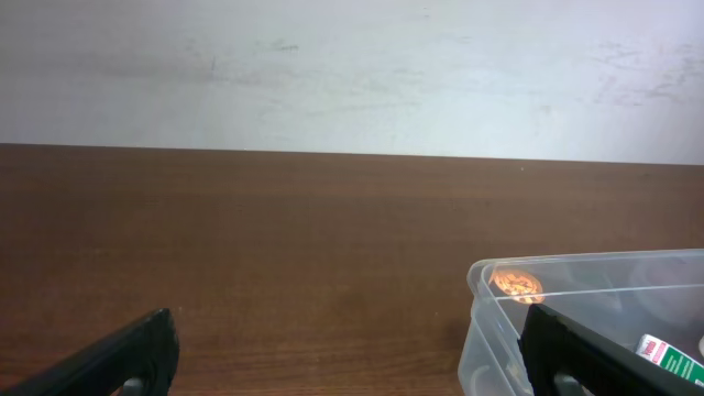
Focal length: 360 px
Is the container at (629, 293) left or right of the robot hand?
Right.
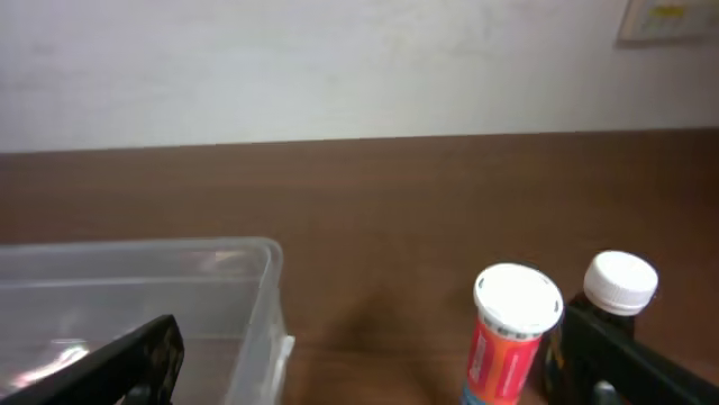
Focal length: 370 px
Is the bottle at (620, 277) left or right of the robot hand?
Right.
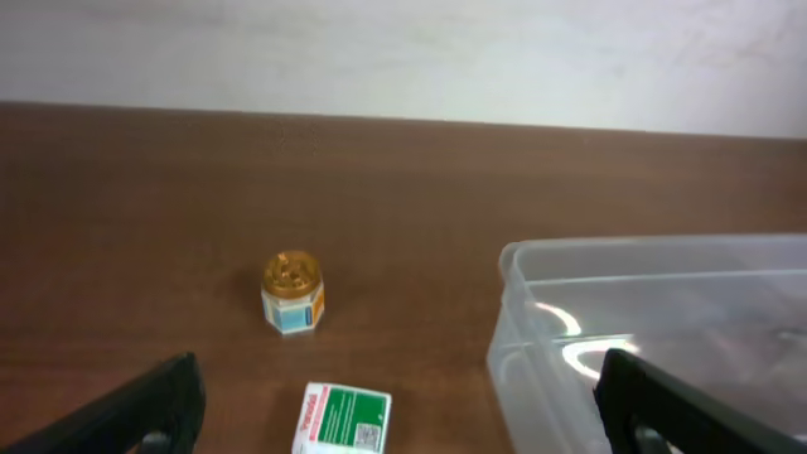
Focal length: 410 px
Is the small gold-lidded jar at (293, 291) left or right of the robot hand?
Left.
